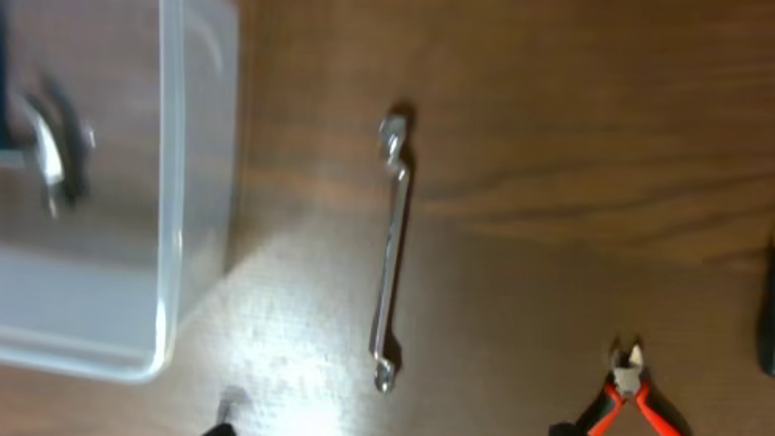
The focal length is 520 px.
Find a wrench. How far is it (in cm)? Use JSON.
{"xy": [393, 124], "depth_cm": 28.1}
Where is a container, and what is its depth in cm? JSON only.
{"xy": [23, 288], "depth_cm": 33.4}
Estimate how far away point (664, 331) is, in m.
0.307
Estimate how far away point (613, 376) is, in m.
0.313
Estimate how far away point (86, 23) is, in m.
0.279
